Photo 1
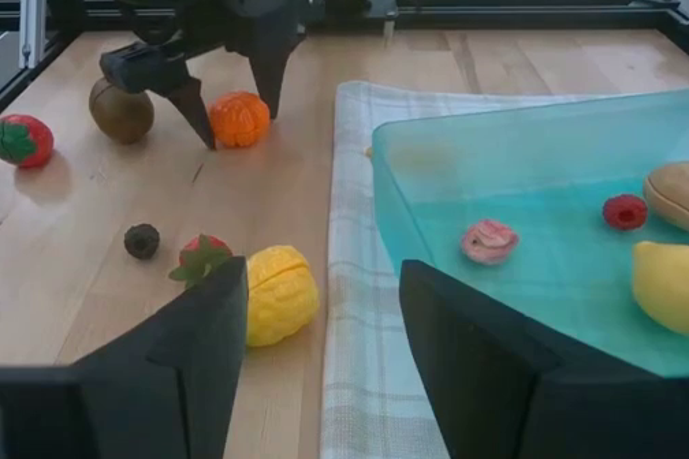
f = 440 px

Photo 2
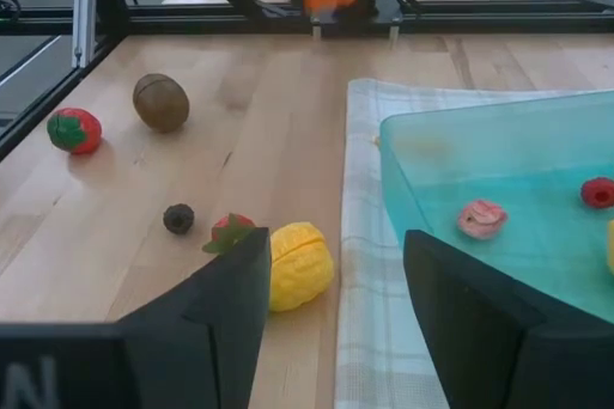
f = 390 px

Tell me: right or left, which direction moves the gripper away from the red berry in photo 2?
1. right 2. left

2

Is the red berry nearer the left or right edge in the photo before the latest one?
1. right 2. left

1

